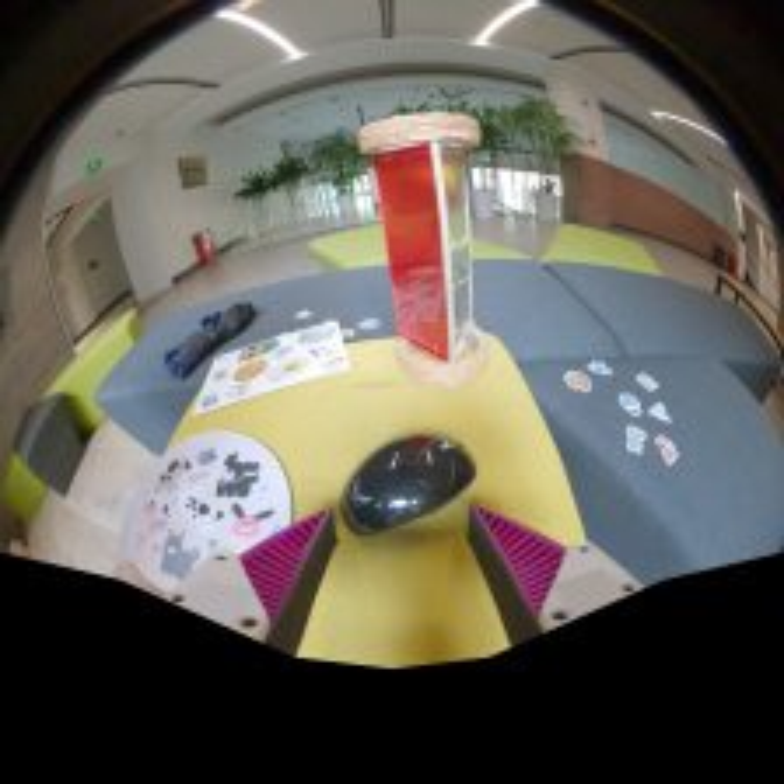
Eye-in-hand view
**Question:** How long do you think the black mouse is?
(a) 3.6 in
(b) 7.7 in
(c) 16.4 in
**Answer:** (a) 3.6 in

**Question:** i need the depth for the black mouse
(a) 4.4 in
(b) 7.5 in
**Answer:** (b) 7.5 in

